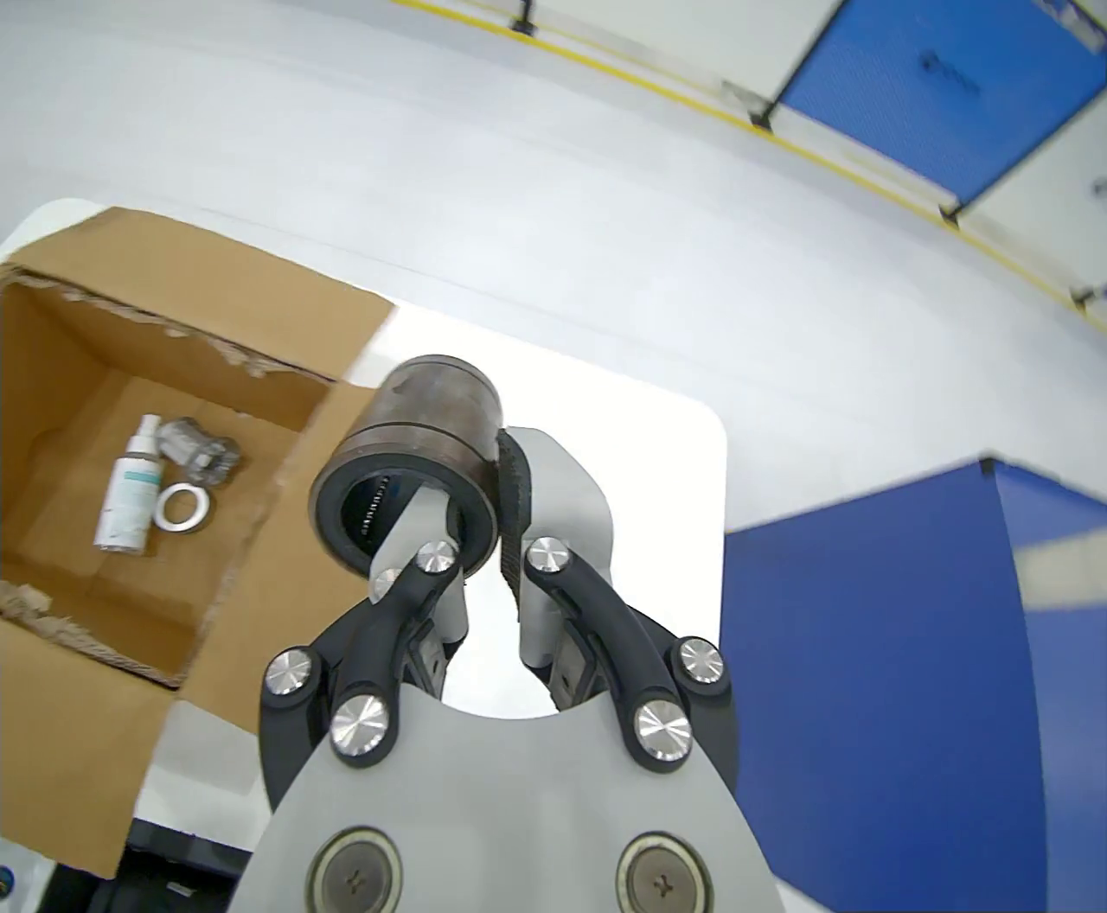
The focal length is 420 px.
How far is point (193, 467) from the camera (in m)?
0.39
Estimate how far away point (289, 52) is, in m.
1.67
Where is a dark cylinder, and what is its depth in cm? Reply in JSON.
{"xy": [432, 423], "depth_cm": 11.5}
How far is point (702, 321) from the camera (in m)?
1.61
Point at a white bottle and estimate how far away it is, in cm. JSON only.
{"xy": [136, 474], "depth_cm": 38.1}
